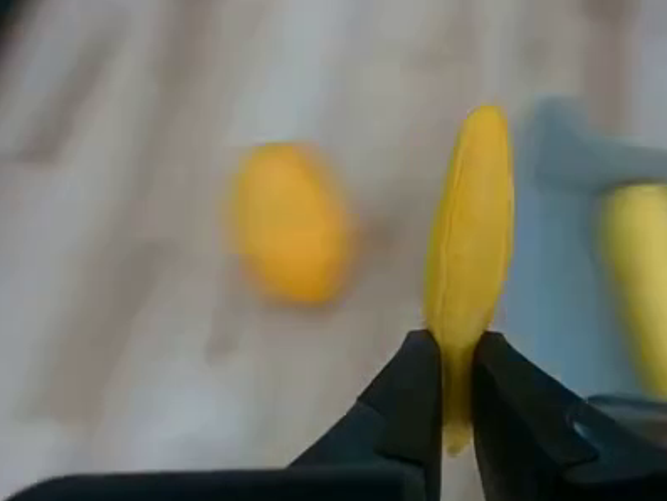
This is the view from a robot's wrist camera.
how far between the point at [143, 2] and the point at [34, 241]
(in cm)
It comes to 14.7 cm.
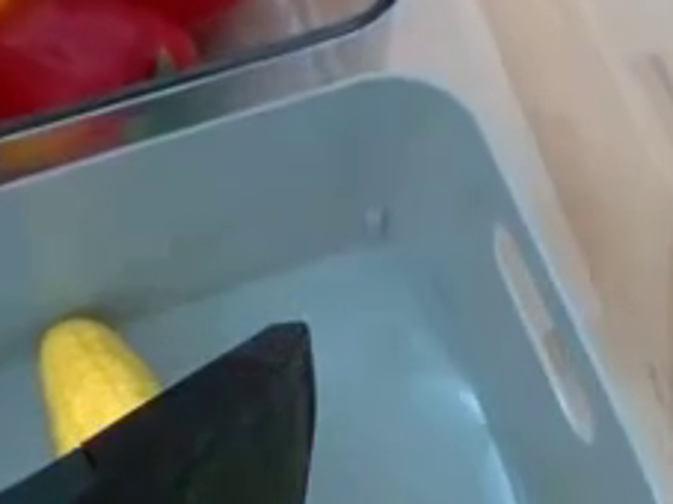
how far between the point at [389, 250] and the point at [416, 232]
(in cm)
It comes to 1.9 cm.
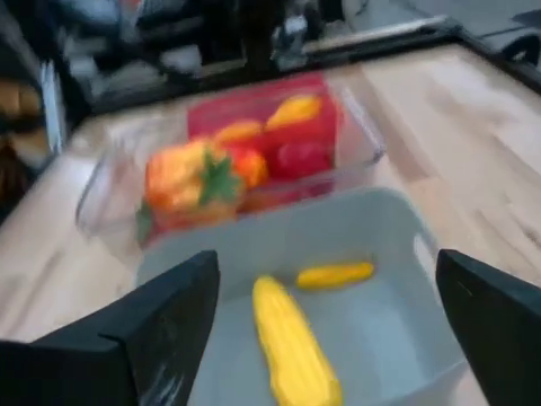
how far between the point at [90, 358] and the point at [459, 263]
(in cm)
It comes to 8.4 cm.
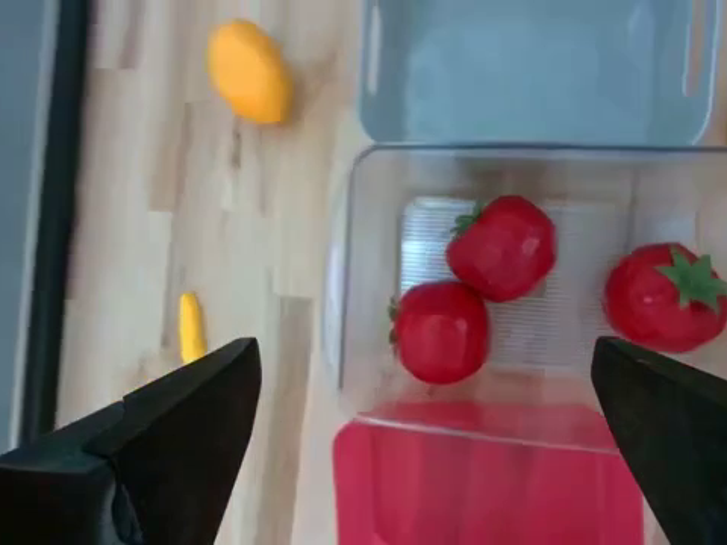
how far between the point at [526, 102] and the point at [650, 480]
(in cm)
It comes to 31.3 cm.
